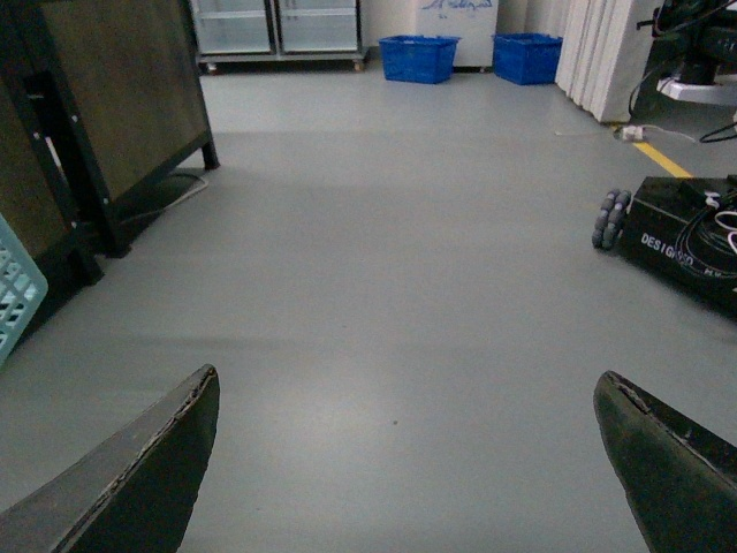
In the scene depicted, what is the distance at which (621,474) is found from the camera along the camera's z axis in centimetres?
9.0

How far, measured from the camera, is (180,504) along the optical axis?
8.2 cm

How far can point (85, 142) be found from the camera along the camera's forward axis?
43.12 inches

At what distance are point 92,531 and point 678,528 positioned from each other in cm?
9.1

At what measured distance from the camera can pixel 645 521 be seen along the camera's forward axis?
8.4 centimetres

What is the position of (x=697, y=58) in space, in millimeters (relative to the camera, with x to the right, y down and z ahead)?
(799, -545, 1107)

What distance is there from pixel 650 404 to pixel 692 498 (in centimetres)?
1.6

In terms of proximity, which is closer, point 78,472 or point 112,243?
point 78,472

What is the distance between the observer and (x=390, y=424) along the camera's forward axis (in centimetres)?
75.3

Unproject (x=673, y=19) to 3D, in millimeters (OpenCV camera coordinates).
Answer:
(757, -655, 1132)

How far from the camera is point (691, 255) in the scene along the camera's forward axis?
3.143 ft

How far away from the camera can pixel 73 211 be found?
3.467ft

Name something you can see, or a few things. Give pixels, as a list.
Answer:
- dark cabinet [115, 104]

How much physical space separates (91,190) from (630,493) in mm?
1306

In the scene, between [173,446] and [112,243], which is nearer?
[173,446]

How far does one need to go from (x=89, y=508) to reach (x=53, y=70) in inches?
49.13

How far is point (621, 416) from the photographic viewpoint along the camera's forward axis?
0.089 meters
